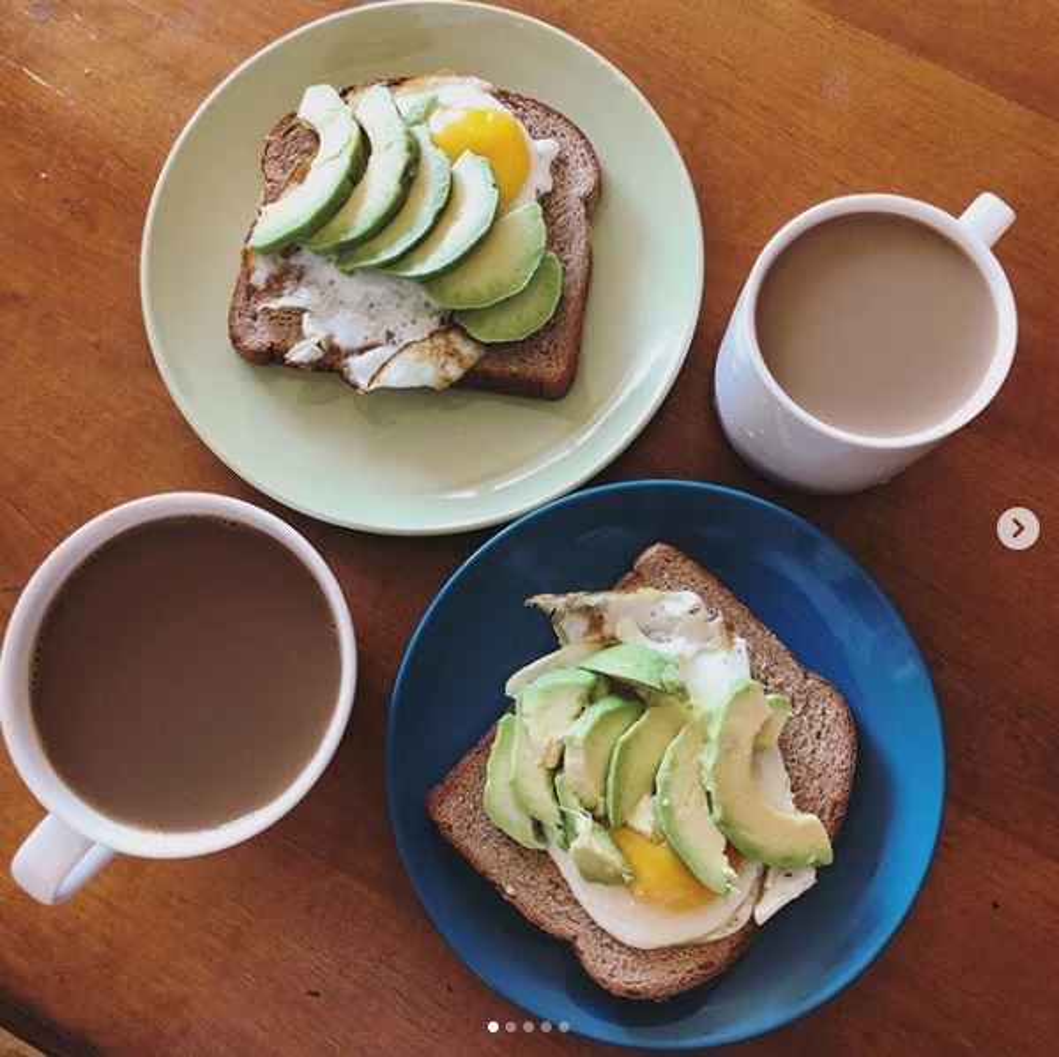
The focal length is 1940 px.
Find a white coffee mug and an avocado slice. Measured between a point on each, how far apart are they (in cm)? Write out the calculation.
White coffee mug: at (807, 433), depth ~ 60.4 cm
Avocado slice: at (745, 794), depth ~ 61.7 cm
Difference across the image ~ 11.5 cm
Depth difference = 61.7 - 60.4 = 1.3 cm
Straight-line distance = sqrt(difference across the image**2 + depth difference**2) = sqrt(11.5**2 + 1.3**2) = 11.6 cm
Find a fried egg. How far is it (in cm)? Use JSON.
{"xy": [642, 842], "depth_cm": 62.0}
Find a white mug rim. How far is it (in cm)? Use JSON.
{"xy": [953, 235], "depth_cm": 60.2}
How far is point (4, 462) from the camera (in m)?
0.683
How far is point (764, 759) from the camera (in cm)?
63.5
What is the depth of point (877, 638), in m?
0.645
